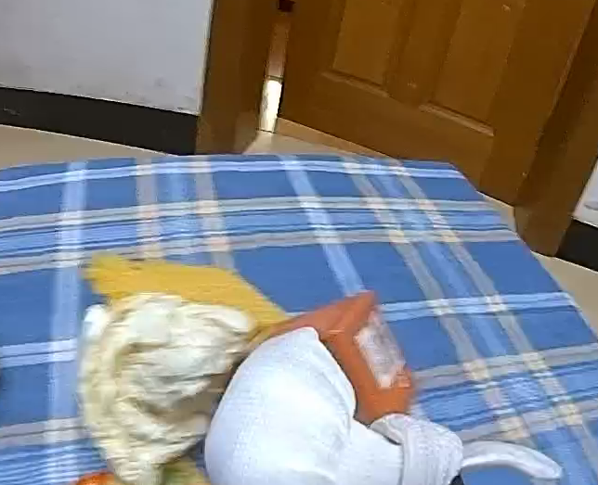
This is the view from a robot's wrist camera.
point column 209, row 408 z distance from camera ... 0.6 ft
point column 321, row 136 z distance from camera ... 5.7 ft
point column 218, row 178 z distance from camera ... 1.3 ft
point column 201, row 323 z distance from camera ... 0.5 ft
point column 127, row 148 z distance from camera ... 5.0 ft
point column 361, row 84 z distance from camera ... 5.3 ft
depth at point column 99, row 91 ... 4.9 ft
